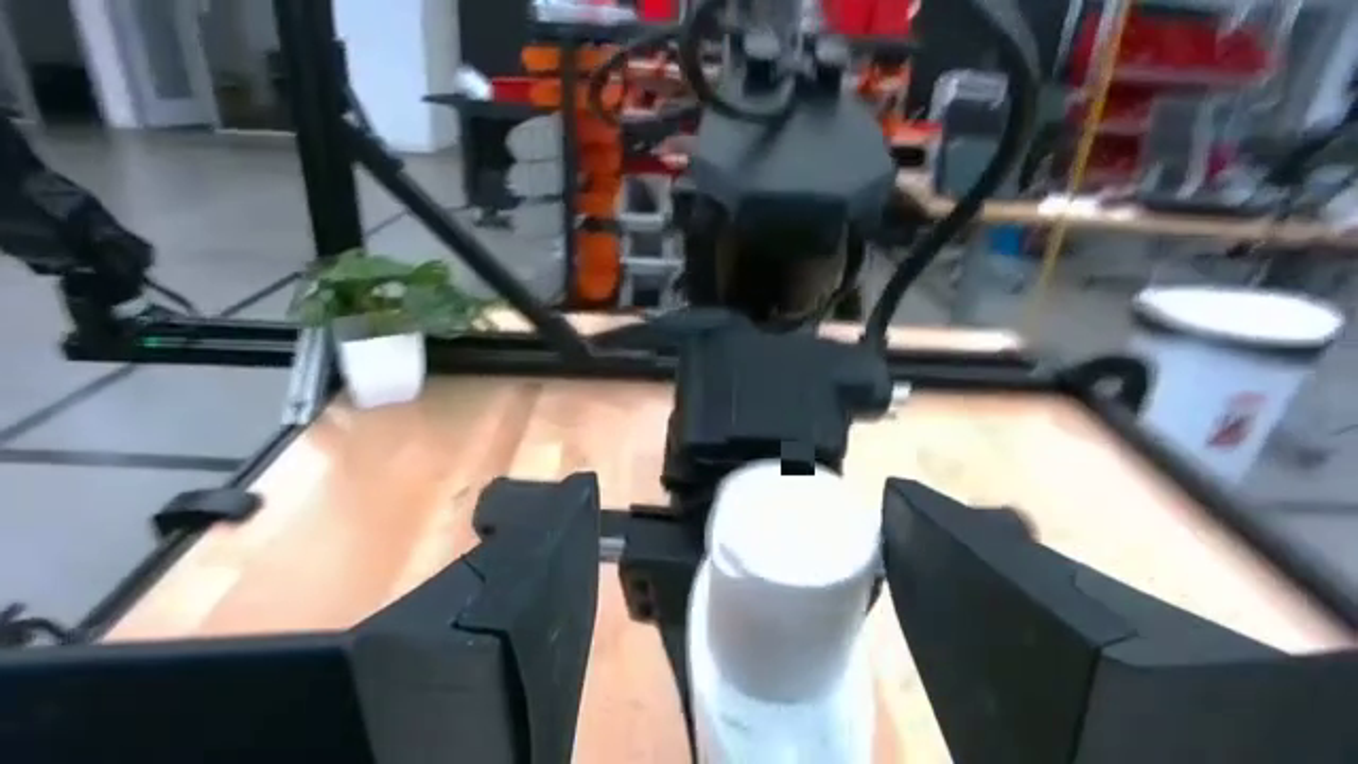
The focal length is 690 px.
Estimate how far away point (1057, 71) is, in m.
4.65
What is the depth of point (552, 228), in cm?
289.5
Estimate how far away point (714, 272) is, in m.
0.24
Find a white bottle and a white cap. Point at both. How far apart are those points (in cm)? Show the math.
White bottle: pixel (779, 671), depth ≈ 11.8 cm
White cap: pixel (775, 584), depth ≈ 11.0 cm
Gap across the image ≈ 1.8 cm
Depth gap = 11.8 − 11.0 = 0.8 cm
Straight-line distance = √(gap across the image² + depth gap²) = √(1.8² + 0.8²) = 2.0 cm
